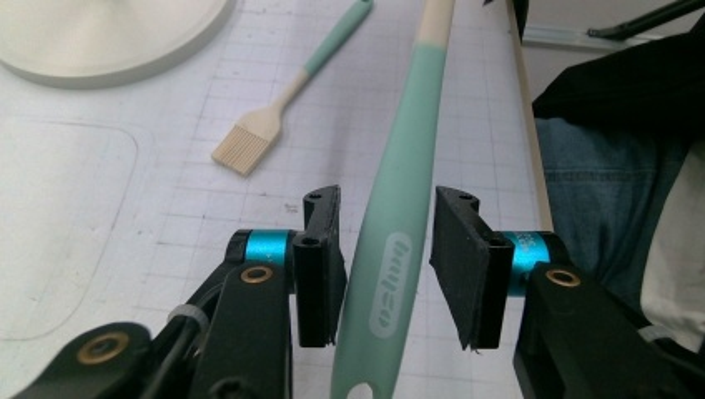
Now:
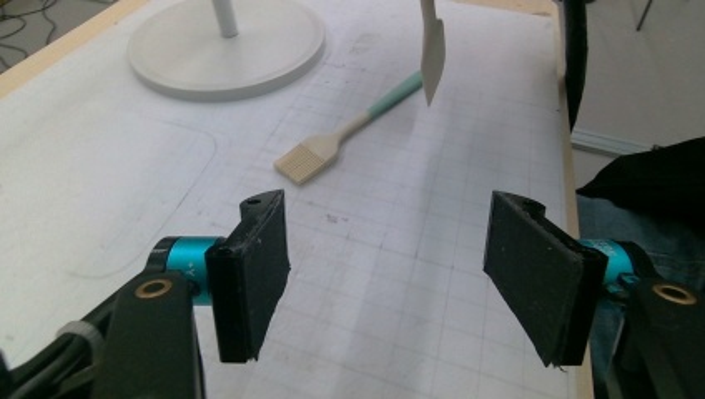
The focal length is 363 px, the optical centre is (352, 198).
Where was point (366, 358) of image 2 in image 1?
hidden
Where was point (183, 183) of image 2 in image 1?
[110, 199]
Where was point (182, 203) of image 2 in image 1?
[115, 225]
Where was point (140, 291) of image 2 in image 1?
on the gripper
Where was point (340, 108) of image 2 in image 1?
[272, 69]
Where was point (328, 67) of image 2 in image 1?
[246, 15]
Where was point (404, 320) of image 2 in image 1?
hidden
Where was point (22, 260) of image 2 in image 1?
out of view
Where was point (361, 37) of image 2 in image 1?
out of view
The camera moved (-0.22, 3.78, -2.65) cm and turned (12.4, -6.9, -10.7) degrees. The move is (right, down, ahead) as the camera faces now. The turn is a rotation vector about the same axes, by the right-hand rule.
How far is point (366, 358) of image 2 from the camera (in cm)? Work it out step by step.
Same point in image 1: hidden, so can't triangulate
Depth ≈ 20.1 cm
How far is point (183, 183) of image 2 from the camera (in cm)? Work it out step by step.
Same point in image 1: (110, 199)
Lens distortion: small
Corrected for the turn = (110, 199) rotated by (-12.4, 6.9, 10.7) degrees = (163, 237)
Disparity in y = 237 − 183 = 54 px
Pixels from centre = 237 − 198 = 39 px
Depth = (focal length × move down − pixels from centre × move ahead) ÷ disparity = (363 × 3.78 − 39 × (-2.65)) ÷ 54 = (1372.14 − (-103.35)) ÷ 54 = 1475.49 ÷ 54 = 27.3 cm
